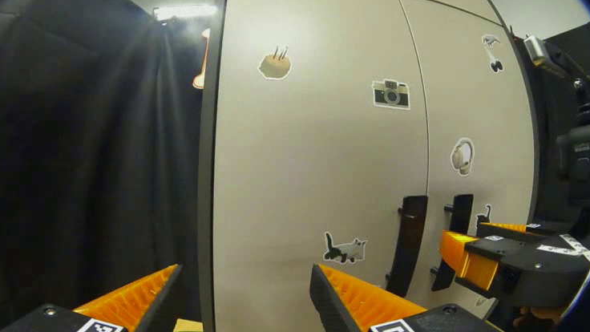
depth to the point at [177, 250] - 97.1cm
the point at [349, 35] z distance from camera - 28.1cm
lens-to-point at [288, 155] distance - 27.0cm
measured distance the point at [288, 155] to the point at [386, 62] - 18.4cm
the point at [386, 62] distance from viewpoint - 28.5cm
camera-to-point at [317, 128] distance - 27.4cm
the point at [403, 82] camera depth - 28.6cm
